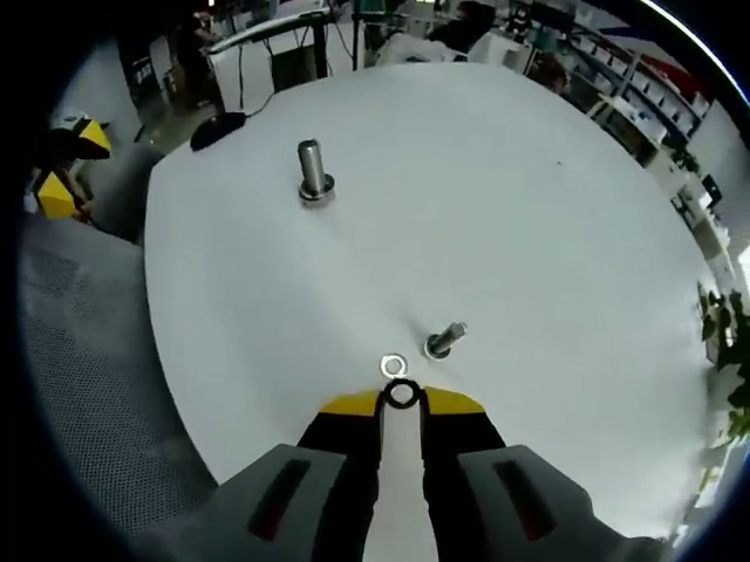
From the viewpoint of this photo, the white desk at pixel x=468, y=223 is 234 mm away.
